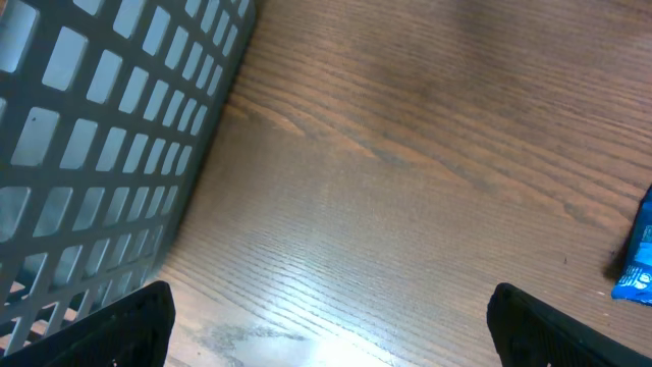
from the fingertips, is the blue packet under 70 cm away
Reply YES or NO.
YES
